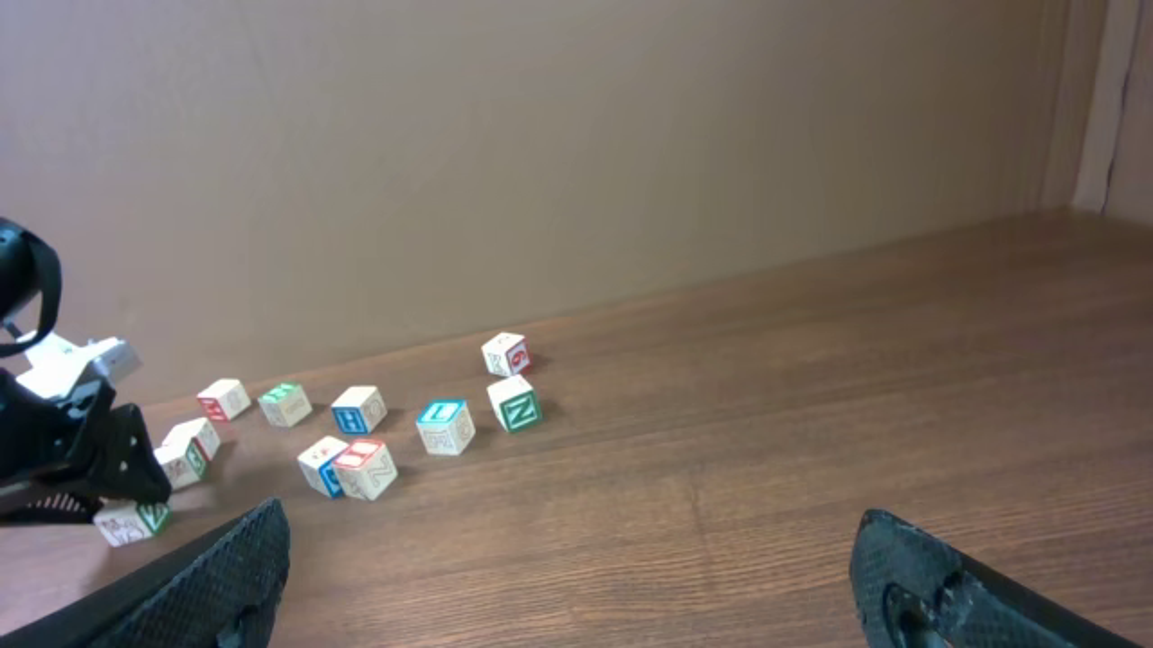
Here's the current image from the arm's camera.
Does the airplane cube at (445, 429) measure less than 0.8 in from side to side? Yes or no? no
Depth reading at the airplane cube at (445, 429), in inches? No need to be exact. 17
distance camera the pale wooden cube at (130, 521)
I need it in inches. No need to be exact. 17
